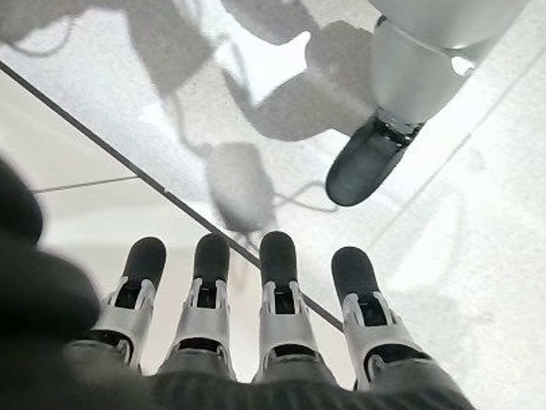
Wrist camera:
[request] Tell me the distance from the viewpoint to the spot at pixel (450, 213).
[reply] ~22.8 in.
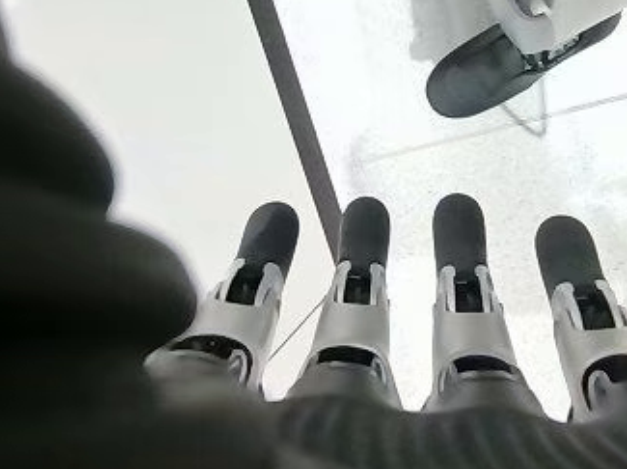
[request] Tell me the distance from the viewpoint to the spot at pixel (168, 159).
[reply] ~16.3 in.
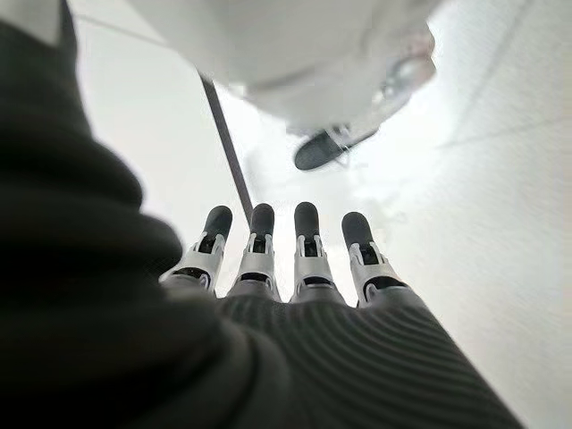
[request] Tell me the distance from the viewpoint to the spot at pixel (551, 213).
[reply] ~20.6 in.
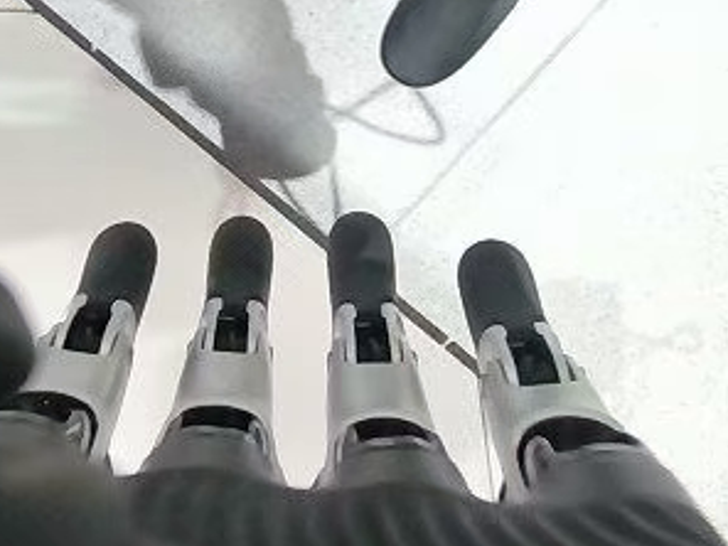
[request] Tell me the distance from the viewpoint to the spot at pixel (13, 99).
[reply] ~14.7 in.
